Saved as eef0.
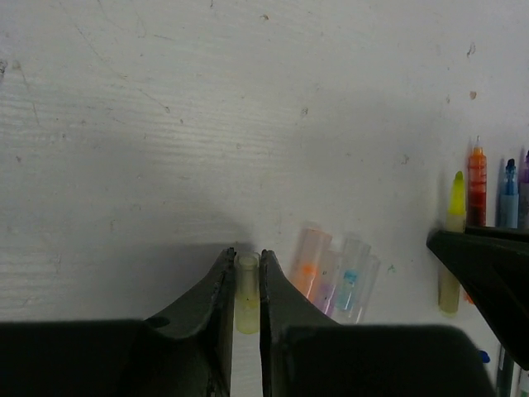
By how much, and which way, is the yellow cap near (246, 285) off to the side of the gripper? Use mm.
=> Left by 2 millimeters.
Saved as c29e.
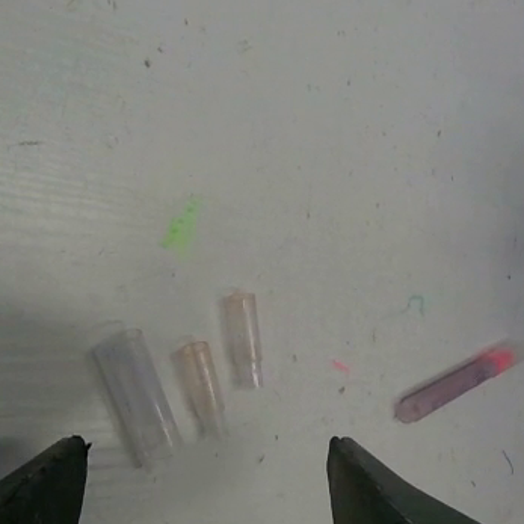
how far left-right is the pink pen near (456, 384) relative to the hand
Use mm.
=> Right by 118 millimeters.
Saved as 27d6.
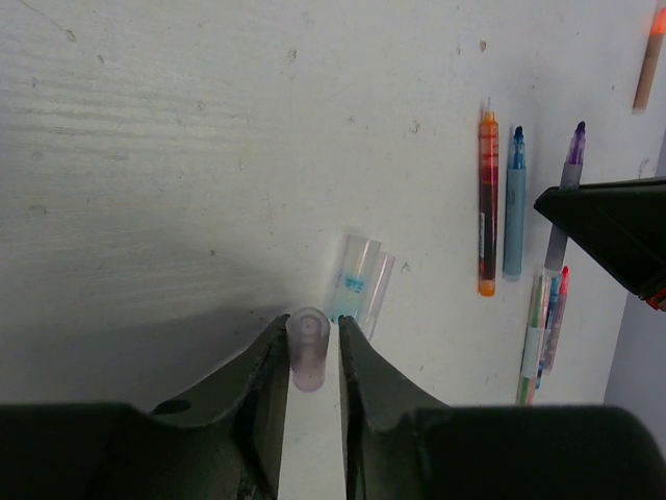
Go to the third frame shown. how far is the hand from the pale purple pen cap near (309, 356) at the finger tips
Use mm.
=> Approx. 17 millimeters.
